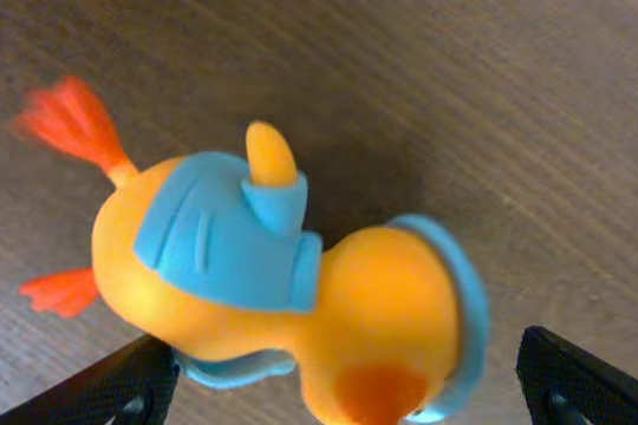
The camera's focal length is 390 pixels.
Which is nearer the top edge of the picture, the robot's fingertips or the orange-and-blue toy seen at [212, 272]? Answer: The orange-and-blue toy seen at [212, 272].
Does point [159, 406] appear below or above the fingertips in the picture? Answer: Below.
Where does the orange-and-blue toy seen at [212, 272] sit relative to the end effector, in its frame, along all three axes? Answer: 29 mm to the left, 24 mm up, 2 mm back.
